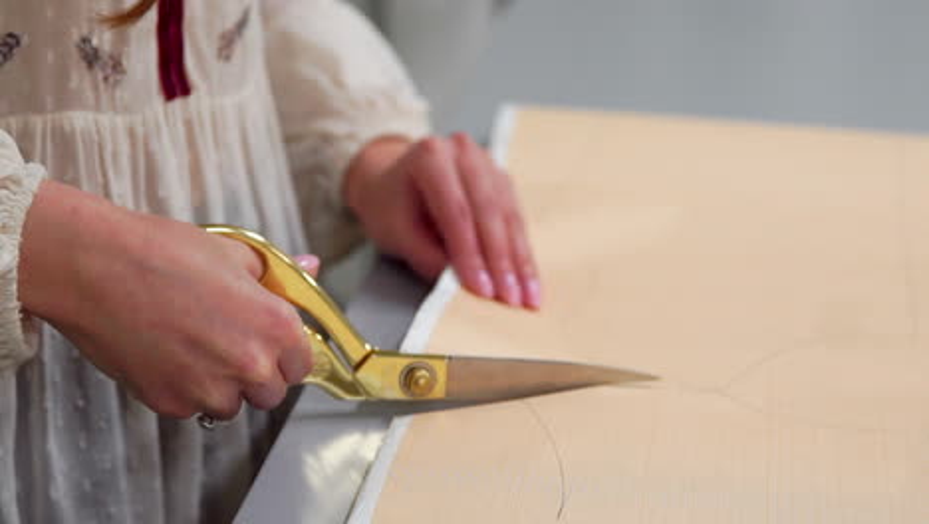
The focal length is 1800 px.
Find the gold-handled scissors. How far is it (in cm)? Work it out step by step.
Position in the image: (407, 370)
Edge pixels: (205, 227), (654, 378)
Apparent span = √((654 - 205)² + (378 - 227)²) = 474 px
Actual span ≈ 23.0 cm
Distance from the camera = focal length × actual span / apparent span = 1800 × 23.0 / 474 = 87.3 cm
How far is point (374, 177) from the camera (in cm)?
107.8
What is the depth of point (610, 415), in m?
0.875
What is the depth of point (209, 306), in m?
0.816
